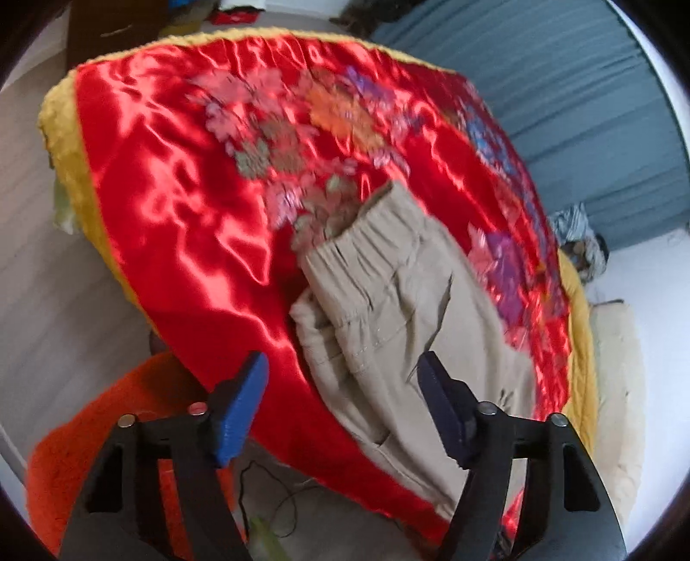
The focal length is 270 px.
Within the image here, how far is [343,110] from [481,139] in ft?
1.951

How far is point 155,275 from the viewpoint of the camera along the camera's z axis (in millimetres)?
105

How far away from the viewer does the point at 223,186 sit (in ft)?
0.452

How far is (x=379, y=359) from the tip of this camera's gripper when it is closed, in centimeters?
3.2

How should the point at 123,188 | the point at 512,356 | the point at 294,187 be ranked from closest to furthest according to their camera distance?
the point at 123,188
the point at 294,187
the point at 512,356

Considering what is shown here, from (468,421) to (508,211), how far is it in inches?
20.22

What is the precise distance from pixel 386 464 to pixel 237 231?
169 millimetres

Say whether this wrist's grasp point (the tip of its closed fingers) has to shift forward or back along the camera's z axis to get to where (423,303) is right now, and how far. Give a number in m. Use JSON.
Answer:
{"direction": "forward", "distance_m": 0.062}

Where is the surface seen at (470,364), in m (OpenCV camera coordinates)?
(0.117, 0.071, 0.215)

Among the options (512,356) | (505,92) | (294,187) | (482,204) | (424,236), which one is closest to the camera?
(294,187)

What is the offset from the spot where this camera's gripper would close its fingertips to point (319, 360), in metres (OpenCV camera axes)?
(-0.011, 0.005, 0.007)

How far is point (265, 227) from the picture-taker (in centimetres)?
15.0

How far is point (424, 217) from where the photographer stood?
222 mm

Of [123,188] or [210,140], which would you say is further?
[210,140]

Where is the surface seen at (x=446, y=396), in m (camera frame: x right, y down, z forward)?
(0.035, 0.037, 0.079)

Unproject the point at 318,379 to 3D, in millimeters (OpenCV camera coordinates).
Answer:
(-12, 50, 136)

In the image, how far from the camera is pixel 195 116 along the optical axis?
132mm

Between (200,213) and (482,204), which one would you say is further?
(482,204)

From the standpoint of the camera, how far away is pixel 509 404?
0.281 meters

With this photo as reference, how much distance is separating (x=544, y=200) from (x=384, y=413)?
2.526m

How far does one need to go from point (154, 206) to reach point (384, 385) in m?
0.162

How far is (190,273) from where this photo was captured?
0.377ft

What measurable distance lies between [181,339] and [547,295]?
0.797 m

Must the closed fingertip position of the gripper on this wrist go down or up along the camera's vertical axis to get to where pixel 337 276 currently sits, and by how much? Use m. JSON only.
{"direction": "up", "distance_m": 0.040}

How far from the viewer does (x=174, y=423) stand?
0.204 feet

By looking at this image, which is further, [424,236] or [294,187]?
[424,236]

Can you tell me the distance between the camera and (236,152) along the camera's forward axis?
0.149 m
